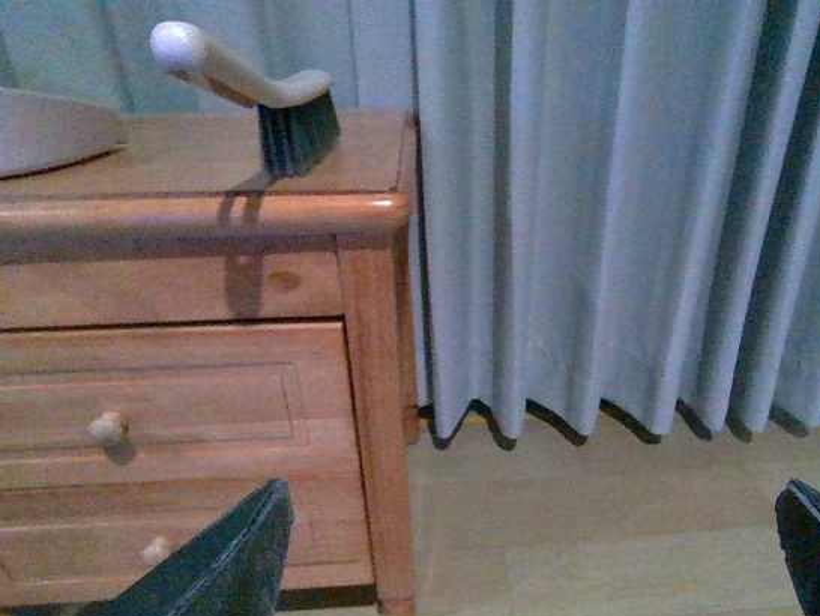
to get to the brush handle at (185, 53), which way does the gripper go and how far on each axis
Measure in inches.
Left: 6.7 in; up: 2.2 in; forward: 11.4 in
